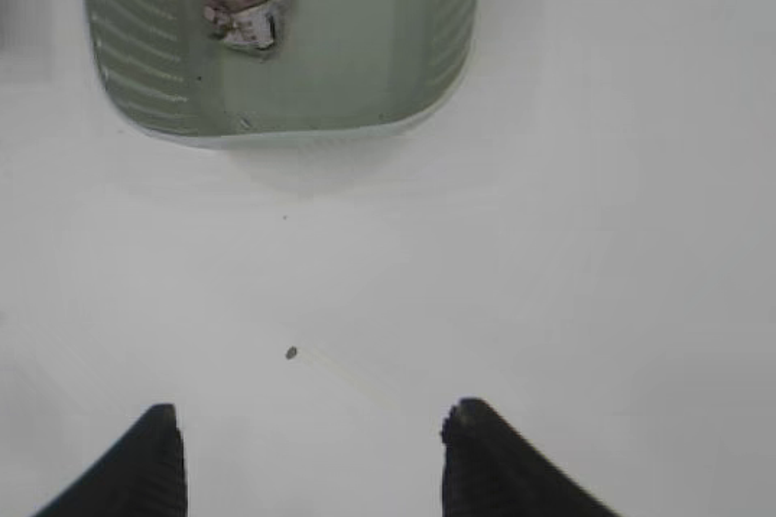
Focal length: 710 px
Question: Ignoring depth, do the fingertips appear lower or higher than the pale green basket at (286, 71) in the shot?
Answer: In the shot, the fingertips appear lower than the pale green basket at (286, 71).

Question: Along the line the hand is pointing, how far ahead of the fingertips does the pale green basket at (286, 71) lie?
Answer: For the fingertips to be even with the pale green basket at (286, 71), the arm must advance 27 cm.

